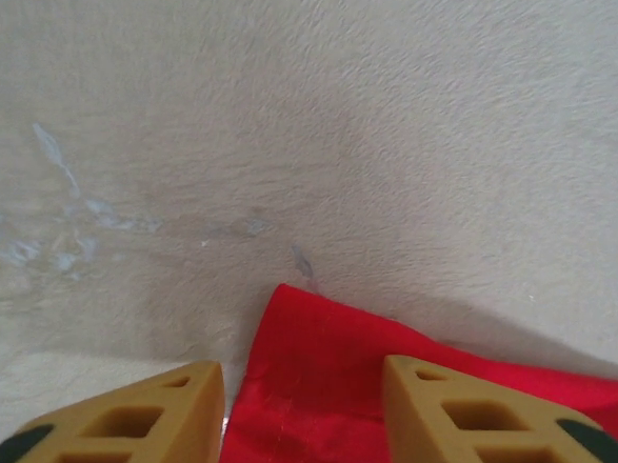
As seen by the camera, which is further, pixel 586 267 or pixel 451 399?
pixel 586 267

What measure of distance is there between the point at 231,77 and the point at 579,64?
7.7 cm

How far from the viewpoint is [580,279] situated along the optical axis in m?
0.101

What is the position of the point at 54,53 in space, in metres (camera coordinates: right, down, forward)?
(-0.056, -0.039, 0.087)

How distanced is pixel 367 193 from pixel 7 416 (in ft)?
0.356

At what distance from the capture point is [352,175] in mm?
94

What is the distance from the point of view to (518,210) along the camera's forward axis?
0.319 feet

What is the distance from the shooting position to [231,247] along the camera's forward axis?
9.7 cm

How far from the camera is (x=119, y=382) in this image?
4.04 inches

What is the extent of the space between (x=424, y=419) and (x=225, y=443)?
2.39 inches

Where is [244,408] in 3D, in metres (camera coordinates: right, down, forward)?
(-0.016, 0.045, 0.103)

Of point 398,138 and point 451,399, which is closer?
point 451,399

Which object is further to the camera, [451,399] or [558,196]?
[558,196]

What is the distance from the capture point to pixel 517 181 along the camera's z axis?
0.314 ft

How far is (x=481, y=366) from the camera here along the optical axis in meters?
0.102

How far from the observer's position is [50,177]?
9.2 centimetres

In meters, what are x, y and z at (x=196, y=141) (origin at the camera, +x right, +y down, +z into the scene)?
(-0.025, -0.020, 0.092)

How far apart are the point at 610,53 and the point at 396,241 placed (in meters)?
0.062

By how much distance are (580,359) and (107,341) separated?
119 mm

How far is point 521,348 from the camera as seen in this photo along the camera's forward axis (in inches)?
4.10
